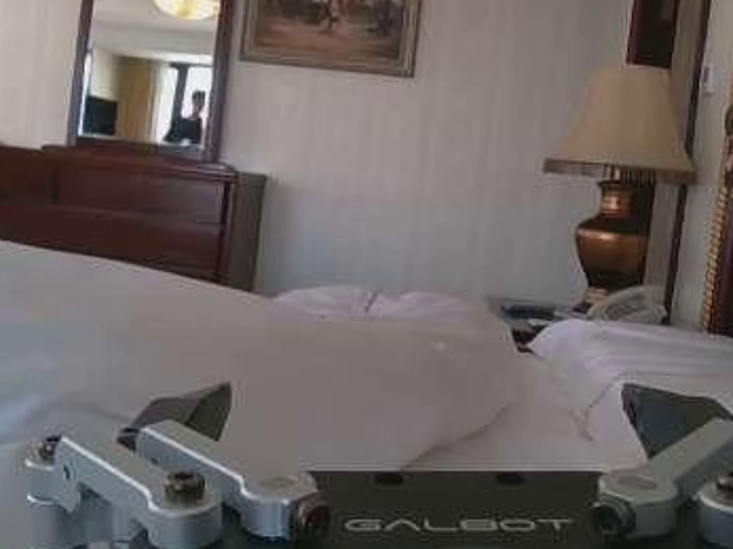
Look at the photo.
Query: how about point [512, 174], is it farther than 2.7 m from the camera
Yes or no?
Result: Yes.
Query: whether point [687, 11] is farther from the viewer than point [322, 127]
Yes or no?
Result: No.
Query: Determine the distance from point [575, 144] to point [609, 351].
Result: 1.04 m.
Query: How far away from the viewer does point [165, 28] sit?
Result: 3.70 m.
Query: Tell me the distance from the viewpoint to point [575, 144].
Result: 2.32 m.
Query: Is it point [393, 127] or point [609, 351] that's closer to the camera?
Result: Point [609, 351].
Query: Distance between point [512, 174] and point [687, 11] please
Result: 1.23 m.
